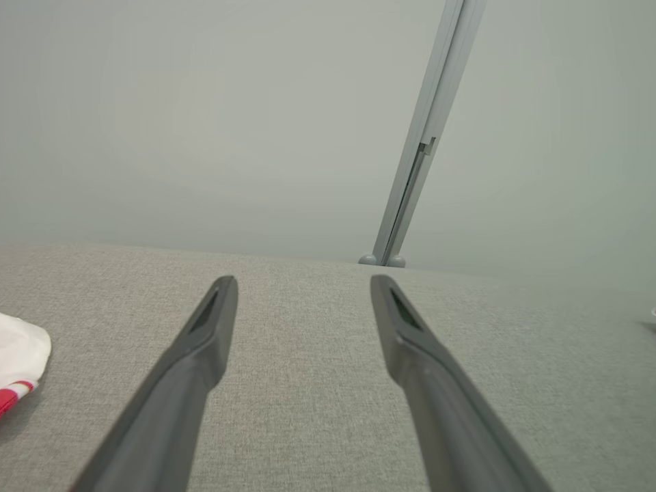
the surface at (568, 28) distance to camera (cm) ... 61.3
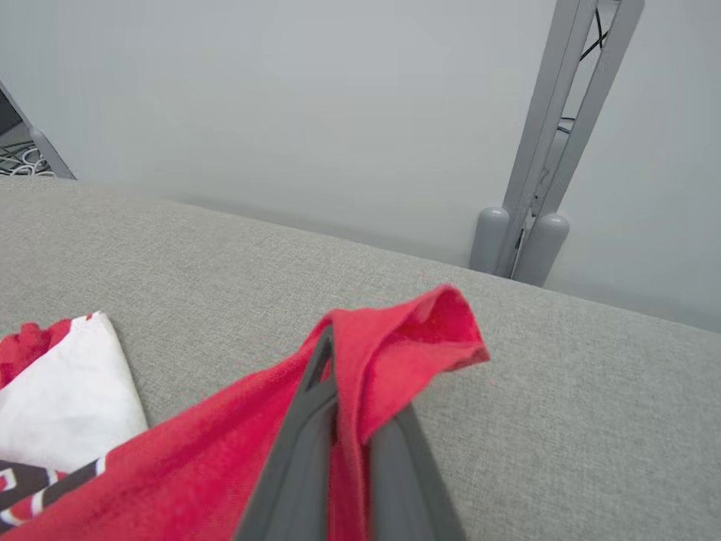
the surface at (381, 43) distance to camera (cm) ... 41.6
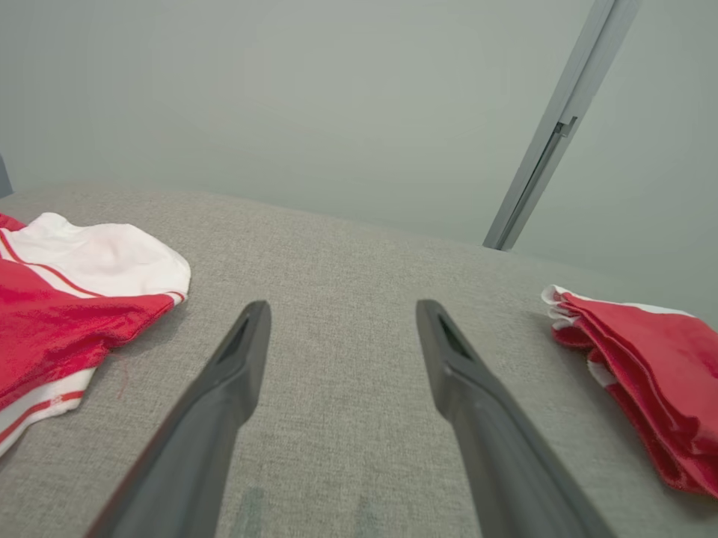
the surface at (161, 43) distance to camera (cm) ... 55.1
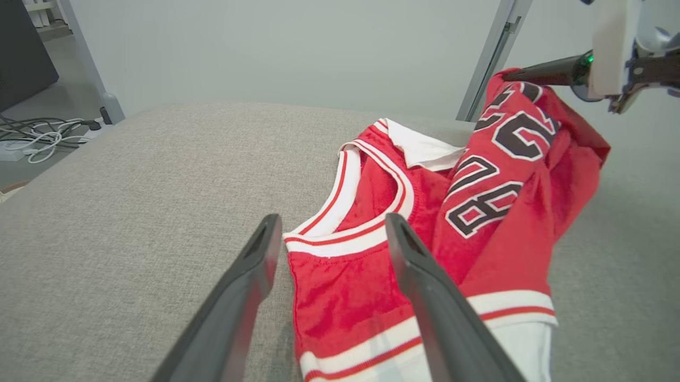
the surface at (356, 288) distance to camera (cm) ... 15.8
